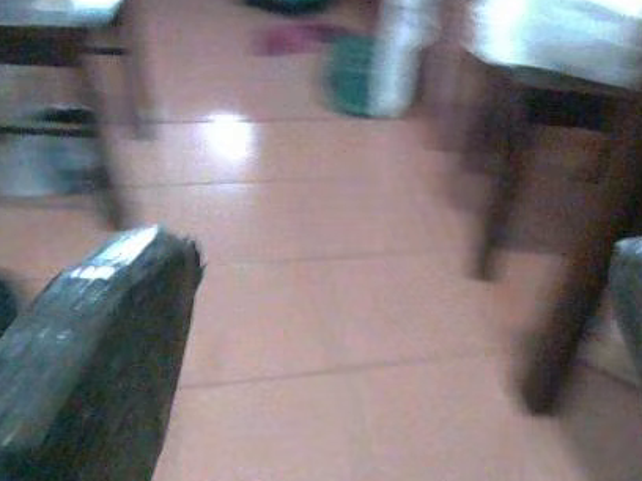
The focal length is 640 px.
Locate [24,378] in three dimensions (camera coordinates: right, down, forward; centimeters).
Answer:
(-2.8, 1.3, 6.5)

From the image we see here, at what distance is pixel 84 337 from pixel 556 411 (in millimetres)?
1019

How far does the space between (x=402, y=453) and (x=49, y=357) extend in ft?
3.050

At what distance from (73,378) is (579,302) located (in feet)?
2.745

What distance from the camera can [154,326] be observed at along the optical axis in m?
0.085

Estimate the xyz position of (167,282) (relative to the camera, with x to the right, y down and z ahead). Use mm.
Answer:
(-21, 6, 91)

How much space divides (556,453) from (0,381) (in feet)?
3.280

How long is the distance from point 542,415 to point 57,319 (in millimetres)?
1019

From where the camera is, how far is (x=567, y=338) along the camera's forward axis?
857mm

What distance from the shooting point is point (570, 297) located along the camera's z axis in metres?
0.825

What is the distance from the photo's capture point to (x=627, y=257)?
0.306 feet

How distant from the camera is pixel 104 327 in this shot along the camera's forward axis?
7.2 centimetres

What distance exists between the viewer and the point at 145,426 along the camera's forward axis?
0.082 metres

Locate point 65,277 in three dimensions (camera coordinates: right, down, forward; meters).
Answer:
(-0.031, 0.005, 0.083)

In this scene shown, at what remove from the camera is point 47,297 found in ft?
0.257

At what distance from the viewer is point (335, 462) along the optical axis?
0.924 meters

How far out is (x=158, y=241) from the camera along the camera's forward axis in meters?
0.093

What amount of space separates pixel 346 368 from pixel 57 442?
39.54 inches
